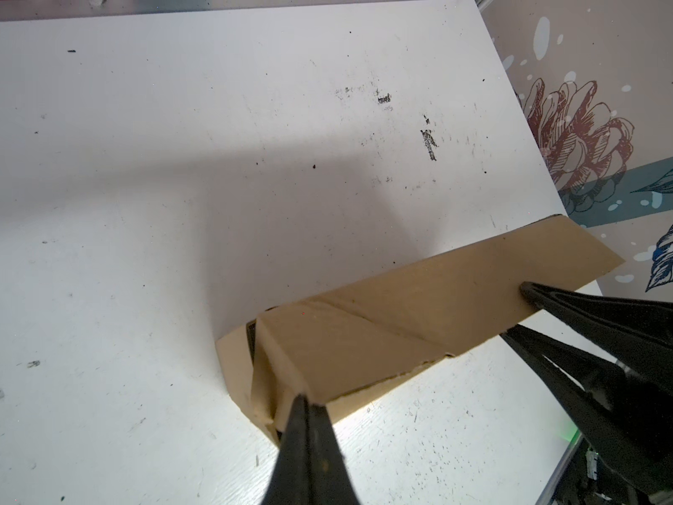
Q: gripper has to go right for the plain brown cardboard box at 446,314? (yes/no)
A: Yes
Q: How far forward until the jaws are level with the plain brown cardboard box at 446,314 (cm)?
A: 5.5 centimeters
